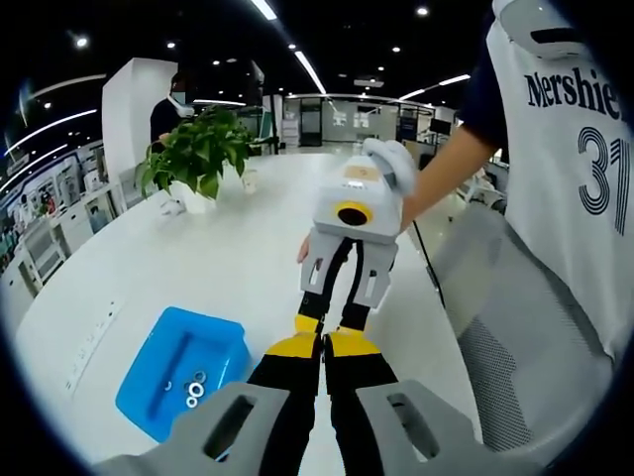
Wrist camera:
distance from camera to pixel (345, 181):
0.148 m
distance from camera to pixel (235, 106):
4.439 m
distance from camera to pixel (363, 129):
5.426 m
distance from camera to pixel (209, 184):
0.512 m
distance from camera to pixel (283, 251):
0.427 m
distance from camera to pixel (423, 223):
2.314 m
